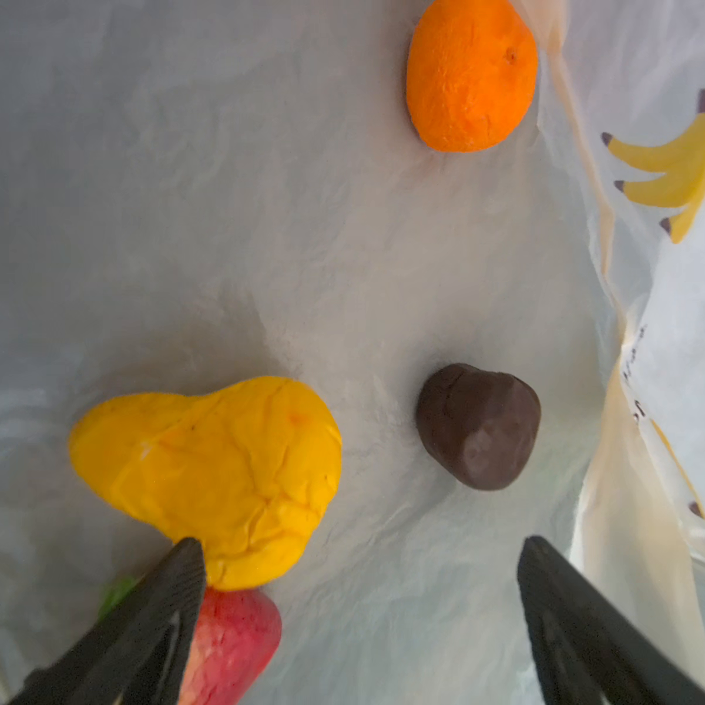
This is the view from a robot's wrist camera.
Question: The strawberry seen at (230, 647): offset from the fingertips, in the hand frame? Tell me briefly.
Answer: Travel 4.3 cm to the left, 5.7 cm down and 1.5 cm forward.

Question: what's the side-to-side gap from the fingers to the yellow-orange fruit seen at (205, 476)
Tell me briefly.
Answer: 4.3 cm to the left.

Question: In the wrist camera image, what side-to-side and up-down translation aligns the tool tip with the orange fruit seen at (470, 74)? Tell me briefly.
Answer: 4.3 cm to the right and 10.6 cm up.

Question: tcp to the yellow-orange fruit seen at (205, 476) along the approach axis, how far
Tell me briefly.
Answer: The yellow-orange fruit seen at (205, 476): 2.3 cm.

